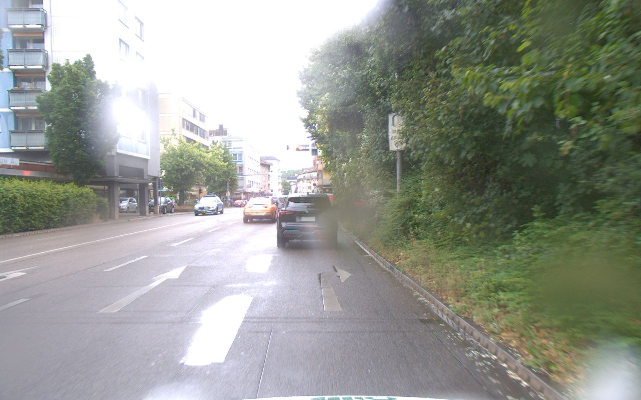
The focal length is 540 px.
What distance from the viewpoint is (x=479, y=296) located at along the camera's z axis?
6.05m

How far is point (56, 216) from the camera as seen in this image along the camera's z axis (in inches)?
1138

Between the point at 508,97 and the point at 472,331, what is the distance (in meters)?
2.76

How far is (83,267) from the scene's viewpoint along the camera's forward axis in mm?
11798

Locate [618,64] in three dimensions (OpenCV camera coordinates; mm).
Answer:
(2008, -863, 3698)

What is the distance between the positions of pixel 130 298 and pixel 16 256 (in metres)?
7.90

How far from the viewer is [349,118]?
1865 cm

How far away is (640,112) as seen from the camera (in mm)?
3025

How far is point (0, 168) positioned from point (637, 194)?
3265cm

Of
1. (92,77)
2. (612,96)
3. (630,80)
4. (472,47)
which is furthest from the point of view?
(92,77)

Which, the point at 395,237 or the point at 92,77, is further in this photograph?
the point at 92,77

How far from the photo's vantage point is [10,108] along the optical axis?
38702 millimetres

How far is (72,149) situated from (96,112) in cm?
263

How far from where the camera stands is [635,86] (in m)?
3.65

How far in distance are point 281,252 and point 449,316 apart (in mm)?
8574

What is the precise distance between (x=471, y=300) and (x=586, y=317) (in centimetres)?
228

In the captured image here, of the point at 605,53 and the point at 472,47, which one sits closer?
the point at 605,53

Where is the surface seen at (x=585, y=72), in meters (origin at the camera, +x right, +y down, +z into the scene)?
(1.83, -0.84, 3.80)

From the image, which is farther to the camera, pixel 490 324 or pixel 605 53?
pixel 490 324

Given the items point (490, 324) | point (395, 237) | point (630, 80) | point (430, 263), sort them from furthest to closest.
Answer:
point (395, 237) > point (430, 263) > point (490, 324) > point (630, 80)

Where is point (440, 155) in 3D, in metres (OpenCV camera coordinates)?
(1.70, -0.58, 8.03)

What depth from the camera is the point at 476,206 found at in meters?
8.35

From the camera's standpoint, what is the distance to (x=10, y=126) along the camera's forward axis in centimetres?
3887
